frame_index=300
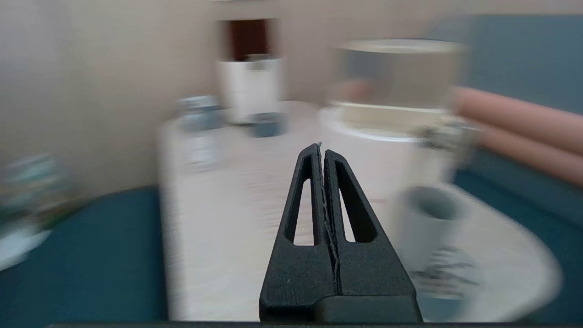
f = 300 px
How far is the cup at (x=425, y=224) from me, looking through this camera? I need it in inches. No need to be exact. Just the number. 16
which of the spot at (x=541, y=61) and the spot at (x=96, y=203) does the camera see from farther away spot at (x=96, y=203)
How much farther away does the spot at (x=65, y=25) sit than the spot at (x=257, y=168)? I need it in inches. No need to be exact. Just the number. 6
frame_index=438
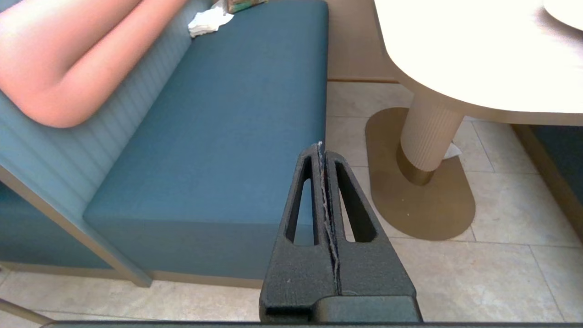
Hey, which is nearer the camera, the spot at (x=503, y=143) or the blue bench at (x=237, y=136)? blue bench at (x=237, y=136)
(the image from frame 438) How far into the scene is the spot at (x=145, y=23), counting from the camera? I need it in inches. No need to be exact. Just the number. 29
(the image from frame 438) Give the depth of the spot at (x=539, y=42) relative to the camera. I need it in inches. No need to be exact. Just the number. 19
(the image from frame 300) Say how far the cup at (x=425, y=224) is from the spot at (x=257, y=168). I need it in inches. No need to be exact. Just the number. 22
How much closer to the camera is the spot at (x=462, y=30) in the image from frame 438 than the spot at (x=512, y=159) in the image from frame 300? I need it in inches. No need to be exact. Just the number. 26
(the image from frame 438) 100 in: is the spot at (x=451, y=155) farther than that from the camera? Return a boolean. false
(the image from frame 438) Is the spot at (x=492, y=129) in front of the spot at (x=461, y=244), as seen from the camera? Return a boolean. false
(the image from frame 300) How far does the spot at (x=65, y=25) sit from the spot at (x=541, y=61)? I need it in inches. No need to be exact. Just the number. 65
